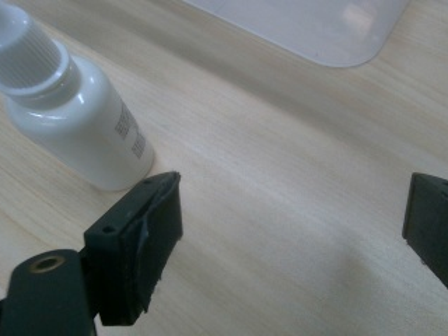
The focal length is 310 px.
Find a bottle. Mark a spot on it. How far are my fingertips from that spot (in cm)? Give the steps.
Where the fingertips would meet: at (288, 185), depth ≈ 11.2 cm
Bottle: at (73, 119), depth ≈ 8.9 cm
Forward = object depth - fingertip depth = 8.9 - 11.2 = -2.3 cm
Right of the fingertips ≈ -6.5 cm
Down from the fingertips ≈ -2.1 cm
Total distance = sqrt(forward^2 + right^2 + down^2) = sqrt((-2.3)^2 + (-6.5)^2 + (-2.1)^2) = 7.2 cm
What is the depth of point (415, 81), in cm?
16.0
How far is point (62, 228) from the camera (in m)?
0.125
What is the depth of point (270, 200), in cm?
13.2
